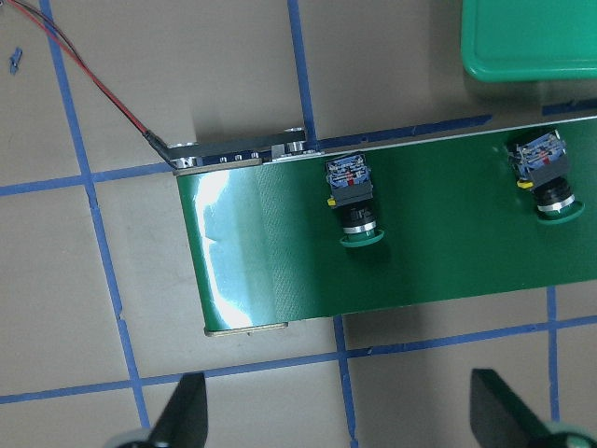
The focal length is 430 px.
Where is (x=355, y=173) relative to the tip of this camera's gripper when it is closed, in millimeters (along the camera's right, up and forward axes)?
(35, 103, 212)

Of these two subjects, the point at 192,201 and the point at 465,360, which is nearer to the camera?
the point at 192,201

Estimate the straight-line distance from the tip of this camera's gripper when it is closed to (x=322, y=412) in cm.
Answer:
38.4

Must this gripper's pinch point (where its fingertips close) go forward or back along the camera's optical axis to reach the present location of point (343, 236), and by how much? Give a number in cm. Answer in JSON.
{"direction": "forward", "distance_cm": 23.3}

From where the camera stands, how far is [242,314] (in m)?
0.407

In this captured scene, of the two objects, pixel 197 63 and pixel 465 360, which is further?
pixel 465 360

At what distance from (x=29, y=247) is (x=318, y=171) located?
1.079ft

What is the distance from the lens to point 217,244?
1.295 ft

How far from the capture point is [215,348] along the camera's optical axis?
0.492 meters

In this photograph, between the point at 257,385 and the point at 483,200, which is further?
the point at 257,385

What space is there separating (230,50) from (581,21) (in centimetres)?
34.7

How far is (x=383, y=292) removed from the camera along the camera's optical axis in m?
0.404

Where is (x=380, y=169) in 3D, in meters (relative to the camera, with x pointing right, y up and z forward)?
(0.070, 0.050, 0.382)

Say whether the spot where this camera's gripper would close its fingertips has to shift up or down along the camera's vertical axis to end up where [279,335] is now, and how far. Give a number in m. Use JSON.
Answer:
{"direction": "down", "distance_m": 0.067}

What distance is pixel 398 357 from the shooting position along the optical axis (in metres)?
0.496

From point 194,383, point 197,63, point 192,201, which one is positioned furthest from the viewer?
point 197,63

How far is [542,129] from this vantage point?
375mm

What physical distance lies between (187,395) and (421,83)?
39.6 centimetres

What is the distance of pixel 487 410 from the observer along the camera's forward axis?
0.428ft

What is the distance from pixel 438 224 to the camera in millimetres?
392

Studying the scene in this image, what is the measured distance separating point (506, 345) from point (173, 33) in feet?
1.611

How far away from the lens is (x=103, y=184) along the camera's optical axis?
17.88 inches

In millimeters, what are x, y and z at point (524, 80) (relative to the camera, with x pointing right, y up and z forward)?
(213, 138, 412)

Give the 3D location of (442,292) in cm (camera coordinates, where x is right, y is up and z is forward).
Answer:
(13.2, -6.2, 40.4)

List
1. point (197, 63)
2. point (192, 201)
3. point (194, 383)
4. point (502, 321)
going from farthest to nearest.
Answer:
point (502, 321) > point (197, 63) > point (192, 201) > point (194, 383)

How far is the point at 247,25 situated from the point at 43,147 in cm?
24.4

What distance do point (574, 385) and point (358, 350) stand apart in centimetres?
25.8
